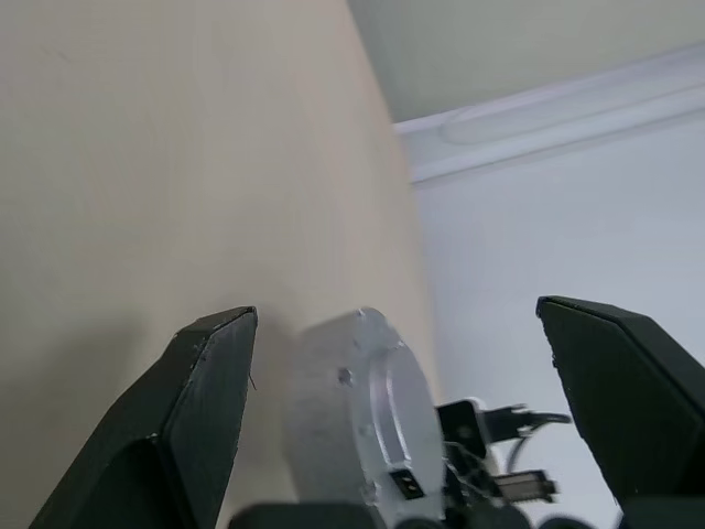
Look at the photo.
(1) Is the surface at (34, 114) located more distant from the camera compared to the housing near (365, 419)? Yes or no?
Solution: No.
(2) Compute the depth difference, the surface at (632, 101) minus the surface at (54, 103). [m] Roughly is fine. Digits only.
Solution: 0.83
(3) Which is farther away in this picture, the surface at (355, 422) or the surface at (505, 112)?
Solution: surface at (505, 112)
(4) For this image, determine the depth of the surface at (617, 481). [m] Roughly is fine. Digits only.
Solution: 0.07
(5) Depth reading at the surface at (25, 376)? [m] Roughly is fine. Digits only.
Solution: 0.10
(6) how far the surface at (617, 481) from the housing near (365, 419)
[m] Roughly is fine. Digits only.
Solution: 0.08
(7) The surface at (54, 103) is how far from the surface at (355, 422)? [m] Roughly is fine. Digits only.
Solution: 0.12
